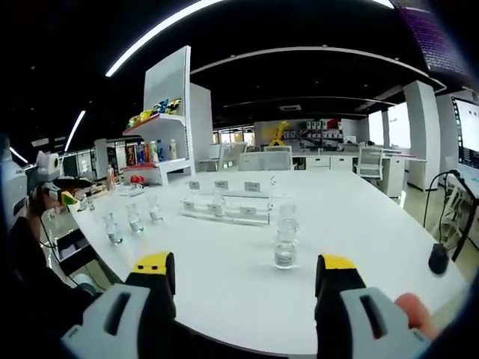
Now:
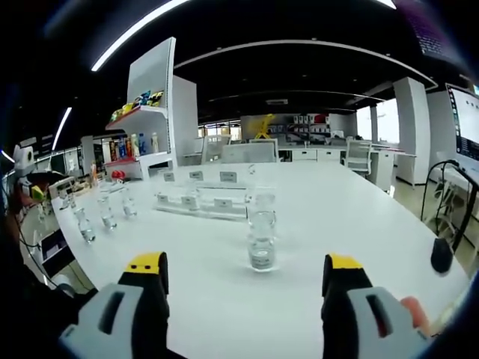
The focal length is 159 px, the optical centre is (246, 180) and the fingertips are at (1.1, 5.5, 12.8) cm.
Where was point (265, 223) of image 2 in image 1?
[289, 229]
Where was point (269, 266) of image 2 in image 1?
[291, 264]
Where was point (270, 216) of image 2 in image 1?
[294, 223]
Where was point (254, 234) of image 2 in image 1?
[279, 237]
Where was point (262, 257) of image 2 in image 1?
[286, 256]
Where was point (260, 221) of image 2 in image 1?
[285, 227]
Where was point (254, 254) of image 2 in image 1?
[279, 253]
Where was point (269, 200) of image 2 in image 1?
[291, 209]
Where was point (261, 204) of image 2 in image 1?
[284, 212]
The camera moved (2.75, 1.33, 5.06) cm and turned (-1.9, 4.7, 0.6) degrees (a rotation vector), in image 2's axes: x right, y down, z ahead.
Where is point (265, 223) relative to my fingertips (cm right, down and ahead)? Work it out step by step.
In image 1: (289, 229)
Lens distortion: too large to triangulate
Estimated depth ≈ 21.2 cm
Right of the camera ≈ 2.7 cm
Down from the camera ≈ 6.0 cm
From the fingertips = (right, down, depth) − fingertips = (2.7, 6.0, 21.2) − (1.1, 5.5, 12.8) = (1.6, 0.5, 8.4) cm
Is that point where the fingertips would close? no
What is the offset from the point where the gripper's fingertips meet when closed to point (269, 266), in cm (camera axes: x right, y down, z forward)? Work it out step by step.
In image 1: (291, 264)
Lens distortion: too large to triangulate
Estimated depth ≈ 22.2 cm
Right of the camera ≈ 3.6 cm
Down from the camera ≈ 13.7 cm
From the fingertips = (right, down, depth) − fingertips = (3.6, 13.7, 22.2) − (1.1, 5.5, 12.8) = (2.5, 8.2, 9.4) cm
Is that point where the fingertips would close? no
